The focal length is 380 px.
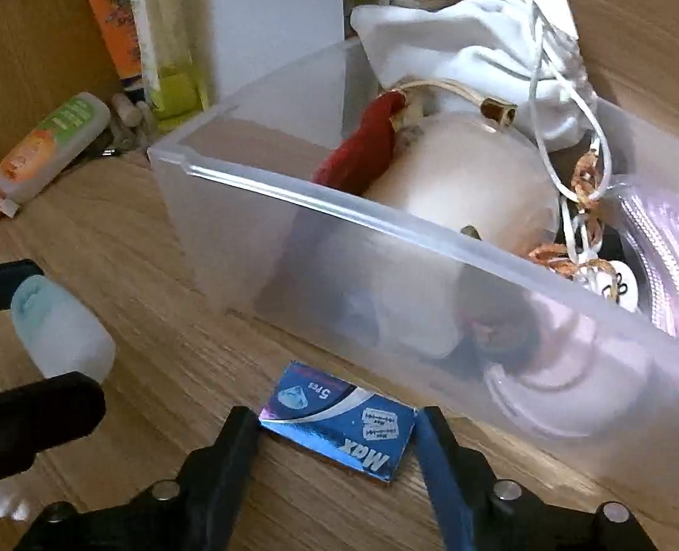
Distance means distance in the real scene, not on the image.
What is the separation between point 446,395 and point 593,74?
0.259 m

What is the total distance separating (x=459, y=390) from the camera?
112 mm

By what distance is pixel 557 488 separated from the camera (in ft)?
0.330

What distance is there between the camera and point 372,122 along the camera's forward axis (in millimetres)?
113

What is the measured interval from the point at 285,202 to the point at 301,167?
0.073m

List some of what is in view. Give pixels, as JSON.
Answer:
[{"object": "clear plastic bin", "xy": [464, 258]}]

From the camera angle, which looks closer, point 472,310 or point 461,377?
point 472,310

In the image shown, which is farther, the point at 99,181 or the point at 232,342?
the point at 99,181

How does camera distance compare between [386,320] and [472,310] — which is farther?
[386,320]

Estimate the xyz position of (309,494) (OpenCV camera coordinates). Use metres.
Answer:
(-0.009, 0.067, 0.104)

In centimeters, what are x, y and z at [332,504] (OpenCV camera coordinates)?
(-0.2, 7.0, 10.2)

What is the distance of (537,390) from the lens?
9.0 centimetres

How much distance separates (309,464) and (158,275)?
110 mm

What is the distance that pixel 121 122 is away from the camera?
0.832 ft

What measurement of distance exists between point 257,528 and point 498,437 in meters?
0.086

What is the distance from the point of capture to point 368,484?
10.6 centimetres

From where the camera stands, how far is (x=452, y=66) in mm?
132

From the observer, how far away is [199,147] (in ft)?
0.329
